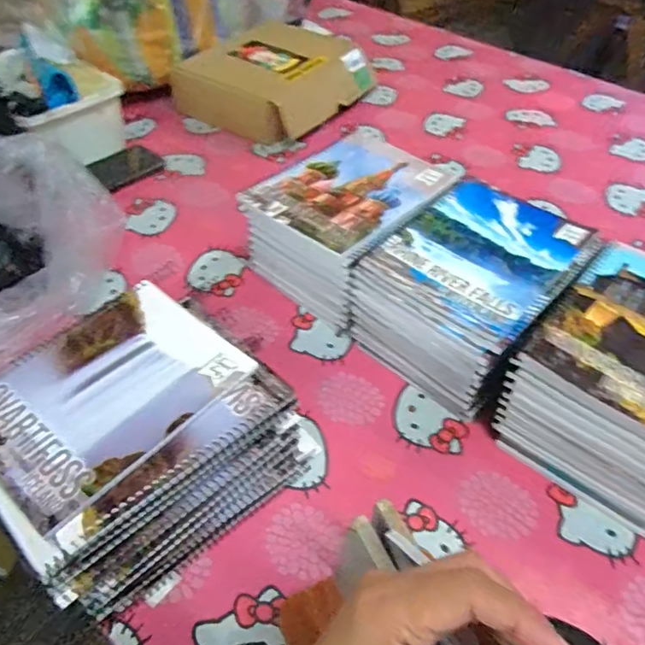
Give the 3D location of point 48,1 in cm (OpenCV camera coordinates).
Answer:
(-41.5, -47.9, 84.2)

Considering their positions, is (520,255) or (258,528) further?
(520,255)

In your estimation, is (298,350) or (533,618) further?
(298,350)

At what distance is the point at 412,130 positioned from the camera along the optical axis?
0.953 m

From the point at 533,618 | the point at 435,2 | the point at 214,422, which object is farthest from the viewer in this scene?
the point at 435,2

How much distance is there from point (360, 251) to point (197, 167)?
0.436 meters

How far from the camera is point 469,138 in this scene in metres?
0.937

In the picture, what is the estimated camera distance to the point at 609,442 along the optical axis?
44.0 centimetres

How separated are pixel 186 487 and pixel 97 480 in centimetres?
6.2

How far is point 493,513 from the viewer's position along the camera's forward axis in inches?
18.61

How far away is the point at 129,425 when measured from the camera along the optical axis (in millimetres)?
392

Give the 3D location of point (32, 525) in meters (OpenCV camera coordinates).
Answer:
(-0.193, 0.135, 0.335)

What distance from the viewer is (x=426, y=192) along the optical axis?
1.981 feet

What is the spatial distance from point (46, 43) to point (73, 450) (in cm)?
74.7

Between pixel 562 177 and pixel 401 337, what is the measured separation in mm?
485

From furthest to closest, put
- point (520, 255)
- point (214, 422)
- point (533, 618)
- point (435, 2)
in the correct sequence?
1. point (435, 2)
2. point (520, 255)
3. point (214, 422)
4. point (533, 618)

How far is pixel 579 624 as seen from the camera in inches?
16.05

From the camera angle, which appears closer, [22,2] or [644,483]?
[644,483]

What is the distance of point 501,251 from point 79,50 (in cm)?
75.3

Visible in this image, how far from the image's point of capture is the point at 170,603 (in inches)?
15.99

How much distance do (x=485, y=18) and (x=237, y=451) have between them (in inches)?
83.17

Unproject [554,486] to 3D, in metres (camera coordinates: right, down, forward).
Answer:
(0.211, 0.151, 0.490)

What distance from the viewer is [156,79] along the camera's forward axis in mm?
929
